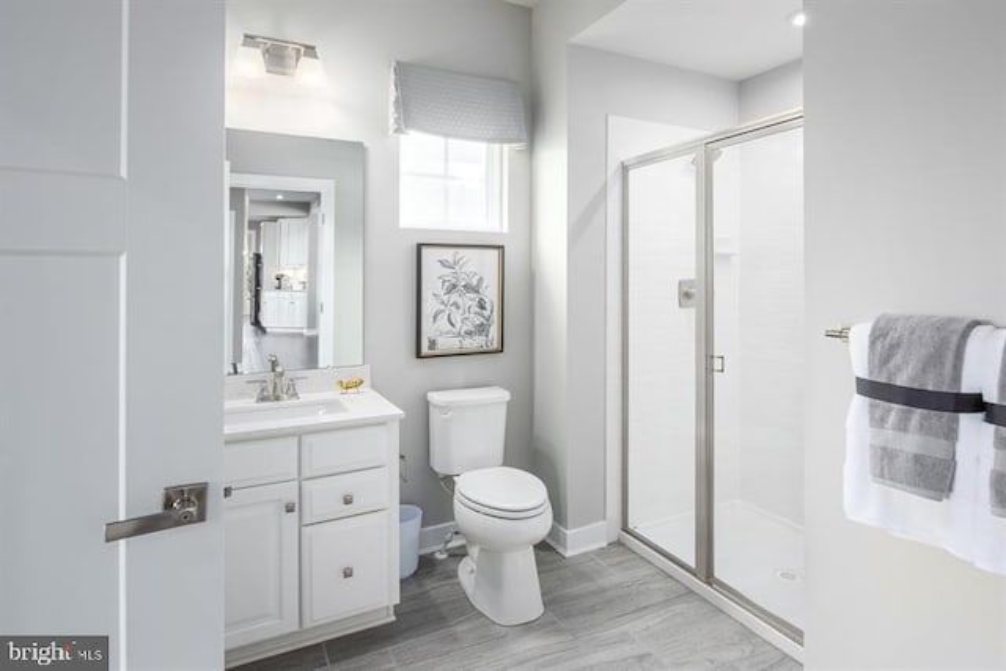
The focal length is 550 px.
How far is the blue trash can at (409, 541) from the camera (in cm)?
252.5
